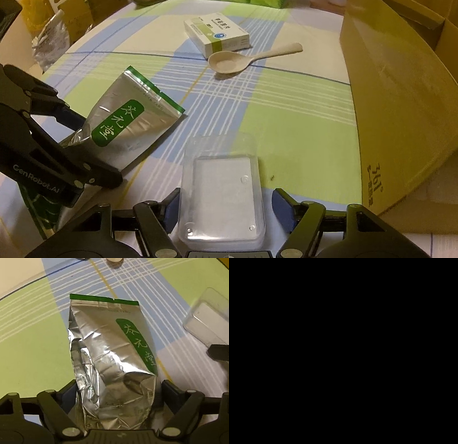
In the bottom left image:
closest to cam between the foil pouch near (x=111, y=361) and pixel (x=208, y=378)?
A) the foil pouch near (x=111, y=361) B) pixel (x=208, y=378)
A)

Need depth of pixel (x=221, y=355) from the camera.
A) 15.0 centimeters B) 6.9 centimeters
A)

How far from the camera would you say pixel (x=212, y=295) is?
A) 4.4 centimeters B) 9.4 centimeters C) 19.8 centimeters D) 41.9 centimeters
C)

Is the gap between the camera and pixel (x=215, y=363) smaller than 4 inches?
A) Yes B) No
B)

